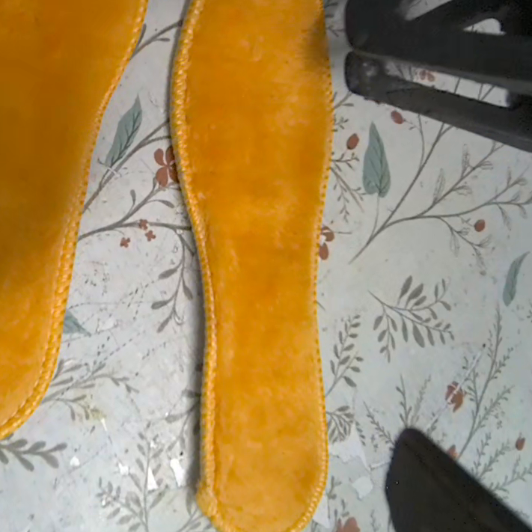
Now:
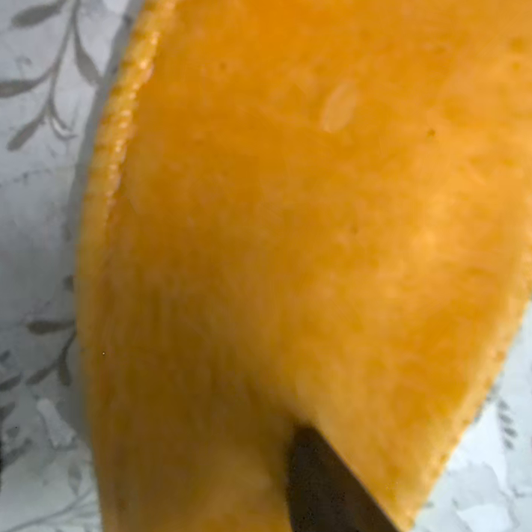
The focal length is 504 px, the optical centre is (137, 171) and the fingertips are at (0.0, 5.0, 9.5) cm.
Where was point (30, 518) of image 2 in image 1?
out of view
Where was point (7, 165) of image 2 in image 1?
[156, 339]
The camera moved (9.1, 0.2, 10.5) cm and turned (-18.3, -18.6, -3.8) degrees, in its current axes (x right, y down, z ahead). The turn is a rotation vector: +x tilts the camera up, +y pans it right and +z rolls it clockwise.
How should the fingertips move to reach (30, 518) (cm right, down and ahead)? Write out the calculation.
Match in image 1: out of view, so can't triangulate
Depth by eye ≈ 10.0 cm
Right of the camera ≈ -2.1 cm
Down from the camera ≈ 6.4 cm
From the fingertips = (right, down, depth) − fingertips = (-2.1, 6.4, 10.0) − (0.0, 5.0, 9.5) = (-2.1, 1.4, 0.5) cm
Between the fingers? maybe
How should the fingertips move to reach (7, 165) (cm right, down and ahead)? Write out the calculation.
Match in image 1: (156, 339)
Lens distortion: small
Without the rotation = (156, 339) rotated by (18.3, 18.6, 3.8) degrees = (317, 182)
Parallax in x = 317 − 7 = 310 px
Pixels from centre = 317 − 137 = 180 px
Depth = (focal length × move right − pixels from centre × move ahead) / parallax = (504 × 9.1 − 180 × 10.5) / 310 = (4586.4 − 1890) / 310 = 2696.4 / 310 = 8.7 cm
Right of the camera = (x − centre x) × depth / focal length = (7 − 137) × 8.7 / 504 = -2.2 cm
Down from the camera = (y − centre y) × depth / focal length = (165 − 171) × 8.7 / 504 = -0.1 cm
From the fingertips = (right, down, depth) − fingertips = (-2.2, -0.1, 8.7) − (0.0, 5.0, 9.5) = (-2.2, -5.1, -0.8) cm
Between the fingers? no
